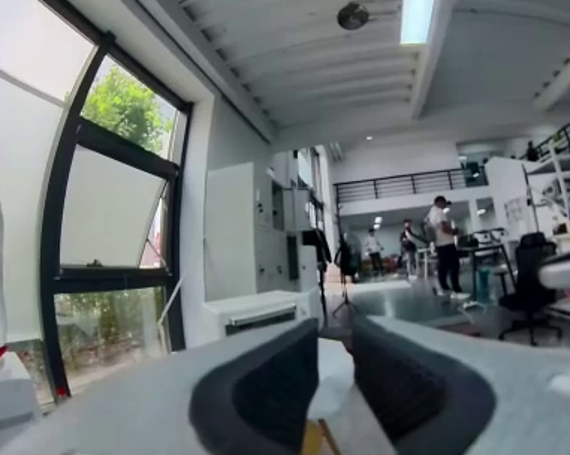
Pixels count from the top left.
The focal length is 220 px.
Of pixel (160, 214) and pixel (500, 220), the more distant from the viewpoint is pixel (500, 220).
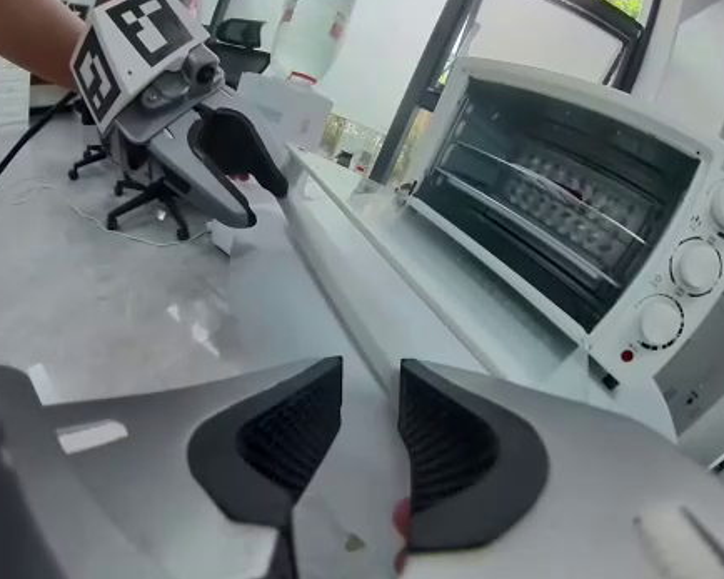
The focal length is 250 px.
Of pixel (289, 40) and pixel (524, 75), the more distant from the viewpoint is pixel (289, 40).
